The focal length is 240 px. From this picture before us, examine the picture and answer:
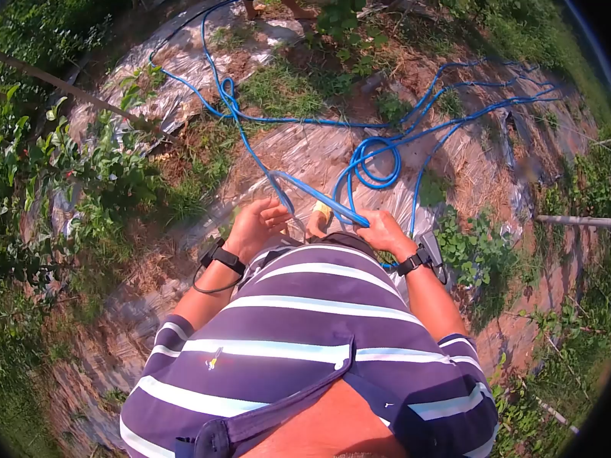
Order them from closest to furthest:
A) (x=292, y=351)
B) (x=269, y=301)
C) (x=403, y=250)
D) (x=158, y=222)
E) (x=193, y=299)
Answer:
(x=292, y=351) < (x=269, y=301) < (x=193, y=299) < (x=403, y=250) < (x=158, y=222)

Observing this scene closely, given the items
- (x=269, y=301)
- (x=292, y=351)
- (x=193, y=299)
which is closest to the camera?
(x=292, y=351)

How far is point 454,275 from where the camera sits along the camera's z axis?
131.0cm

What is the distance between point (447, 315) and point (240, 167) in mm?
1227

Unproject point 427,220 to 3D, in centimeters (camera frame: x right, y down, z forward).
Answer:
(75.8, -4.7, 132.7)

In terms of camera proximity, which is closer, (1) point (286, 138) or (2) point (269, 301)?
(2) point (269, 301)

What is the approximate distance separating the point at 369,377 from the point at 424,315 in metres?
0.276

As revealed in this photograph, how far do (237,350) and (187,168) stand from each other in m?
1.303

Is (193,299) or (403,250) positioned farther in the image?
(403,250)

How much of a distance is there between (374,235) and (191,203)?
110.5cm

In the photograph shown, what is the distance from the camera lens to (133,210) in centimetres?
118.3

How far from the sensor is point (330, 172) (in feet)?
4.323

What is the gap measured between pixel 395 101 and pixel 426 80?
485 millimetres

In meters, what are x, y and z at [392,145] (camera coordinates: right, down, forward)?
(0.553, -0.513, 1.338)

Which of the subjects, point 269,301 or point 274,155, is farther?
point 274,155

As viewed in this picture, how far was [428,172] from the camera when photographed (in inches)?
52.24

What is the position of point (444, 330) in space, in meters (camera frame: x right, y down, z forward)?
(0.261, 0.188, 0.353)

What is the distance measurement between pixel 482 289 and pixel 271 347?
1817 mm

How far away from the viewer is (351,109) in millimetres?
1334

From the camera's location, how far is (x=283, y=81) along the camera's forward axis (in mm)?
1259

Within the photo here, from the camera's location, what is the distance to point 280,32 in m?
1.247

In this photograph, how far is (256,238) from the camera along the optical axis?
47.4 centimetres

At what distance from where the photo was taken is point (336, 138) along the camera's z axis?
1.311m
